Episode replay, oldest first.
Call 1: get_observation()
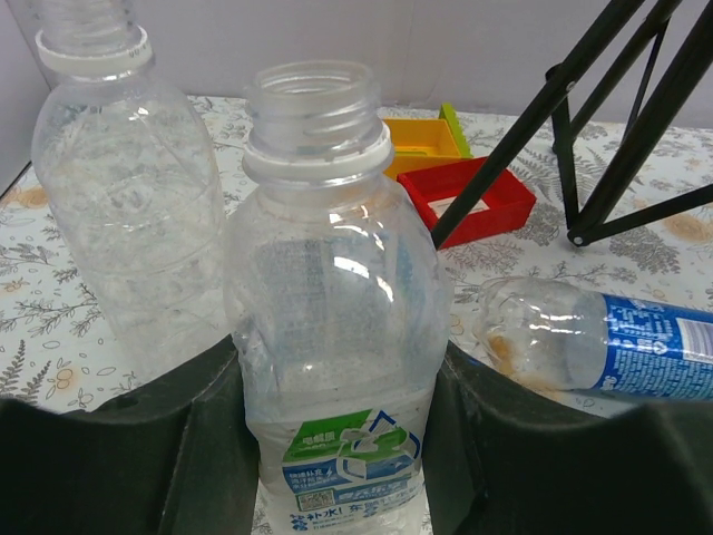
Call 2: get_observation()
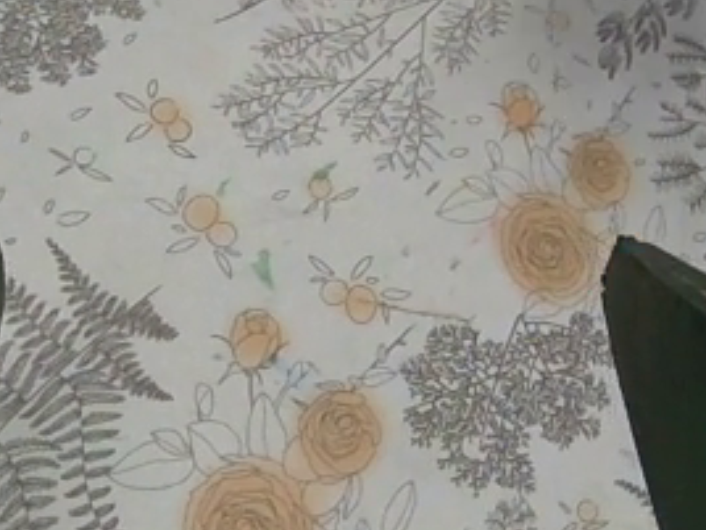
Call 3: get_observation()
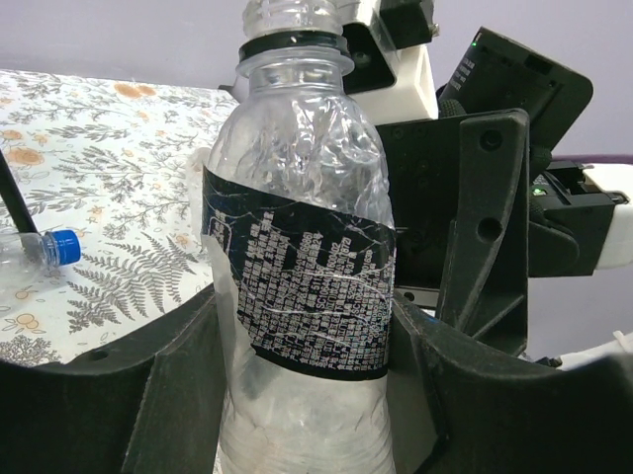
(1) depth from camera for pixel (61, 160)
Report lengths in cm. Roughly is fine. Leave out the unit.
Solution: 45
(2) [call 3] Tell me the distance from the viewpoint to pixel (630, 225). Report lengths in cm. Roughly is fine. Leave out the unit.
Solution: 24
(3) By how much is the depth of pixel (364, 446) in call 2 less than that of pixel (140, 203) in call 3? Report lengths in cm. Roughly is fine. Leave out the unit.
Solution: 13
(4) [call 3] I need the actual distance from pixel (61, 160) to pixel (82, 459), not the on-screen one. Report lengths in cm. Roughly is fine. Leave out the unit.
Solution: 49
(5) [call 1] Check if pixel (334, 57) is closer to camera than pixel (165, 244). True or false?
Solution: False
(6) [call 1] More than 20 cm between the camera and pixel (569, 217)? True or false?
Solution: True
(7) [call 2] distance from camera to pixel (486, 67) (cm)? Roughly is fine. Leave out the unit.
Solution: 39
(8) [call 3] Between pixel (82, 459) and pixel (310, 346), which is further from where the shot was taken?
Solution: pixel (310, 346)
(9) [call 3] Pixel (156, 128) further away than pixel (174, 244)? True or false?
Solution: True
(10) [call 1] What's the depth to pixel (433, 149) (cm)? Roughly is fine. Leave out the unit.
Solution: 44
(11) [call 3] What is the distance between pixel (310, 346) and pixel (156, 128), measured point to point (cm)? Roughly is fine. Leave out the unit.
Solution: 59
